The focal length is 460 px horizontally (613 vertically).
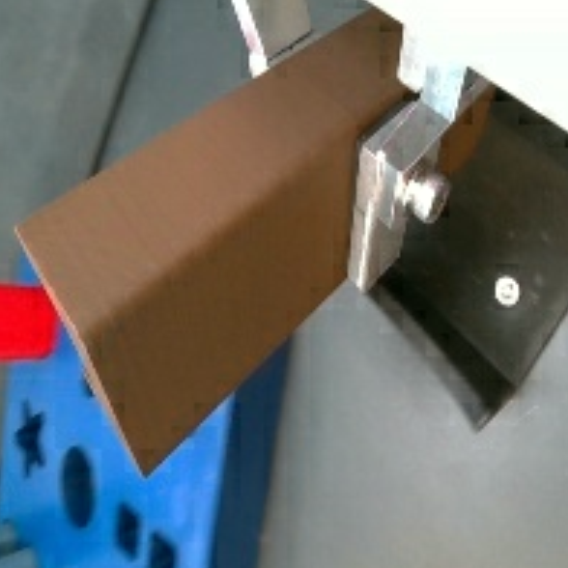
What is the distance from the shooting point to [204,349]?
0.113 m

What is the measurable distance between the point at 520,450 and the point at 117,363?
0.187 m

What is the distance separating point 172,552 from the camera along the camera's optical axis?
287 mm

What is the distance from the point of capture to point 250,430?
258 mm

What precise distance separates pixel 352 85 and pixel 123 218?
6.8cm

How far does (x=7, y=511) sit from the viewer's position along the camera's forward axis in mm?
368

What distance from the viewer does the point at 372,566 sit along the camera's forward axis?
24.2 centimetres

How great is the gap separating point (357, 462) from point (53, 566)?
238 millimetres

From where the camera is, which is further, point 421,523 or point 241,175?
point 421,523

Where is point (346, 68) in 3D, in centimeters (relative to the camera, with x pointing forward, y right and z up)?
(13.2, 1.8, 4.7)

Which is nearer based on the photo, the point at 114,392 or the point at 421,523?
the point at 114,392

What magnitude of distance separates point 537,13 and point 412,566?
0.219m

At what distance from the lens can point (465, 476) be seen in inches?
8.57

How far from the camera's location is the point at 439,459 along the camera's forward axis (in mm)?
225

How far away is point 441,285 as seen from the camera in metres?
0.221

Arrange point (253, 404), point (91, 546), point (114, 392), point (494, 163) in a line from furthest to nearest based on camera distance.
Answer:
point (91, 546)
point (253, 404)
point (494, 163)
point (114, 392)

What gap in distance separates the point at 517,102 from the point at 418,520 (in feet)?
0.525

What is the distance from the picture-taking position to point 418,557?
0.749 feet

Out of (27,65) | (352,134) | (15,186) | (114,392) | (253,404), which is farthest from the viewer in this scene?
(15,186)

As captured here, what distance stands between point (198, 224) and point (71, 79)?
324 mm

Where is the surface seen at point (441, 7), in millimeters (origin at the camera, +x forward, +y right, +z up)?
(76, 26, 35)

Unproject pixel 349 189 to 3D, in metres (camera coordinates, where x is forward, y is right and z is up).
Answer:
(0.129, 0.018, 0.020)

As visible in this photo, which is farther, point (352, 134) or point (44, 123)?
point (44, 123)
